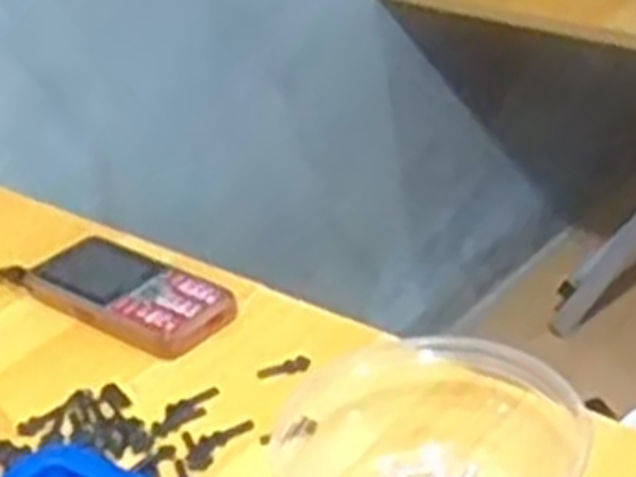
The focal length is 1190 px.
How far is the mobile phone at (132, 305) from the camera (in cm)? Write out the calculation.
Edge pixels: (1, 268), (191, 349)
Actual size parallel to the image plane ≈ 12.3 cm
Size in pixels = sqrt((191 - 1)^2 + (349 - 268)^2) = 207 px
Distance from the camera = focal length * actual size / size in pixels = 1190 * 12.3 / 207 = 70.7 cm
